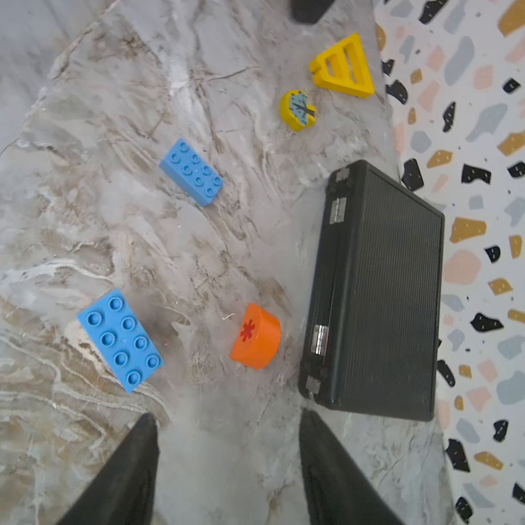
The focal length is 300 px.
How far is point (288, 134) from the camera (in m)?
0.415
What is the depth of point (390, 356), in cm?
38.6
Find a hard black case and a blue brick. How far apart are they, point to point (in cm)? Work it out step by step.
Hard black case: pixel (369, 359), depth ≈ 36.6 cm
Blue brick: pixel (112, 326), depth ≈ 21.0 cm
Gap across the image ≈ 26.2 cm
Depth gap = 36.6 - 21.0 = 15.6 cm
Distance = sqrt(gap across the image^2 + depth gap^2) = sqrt(26.2^2 + 15.6^2) = 30.5 cm
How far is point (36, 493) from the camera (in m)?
0.242
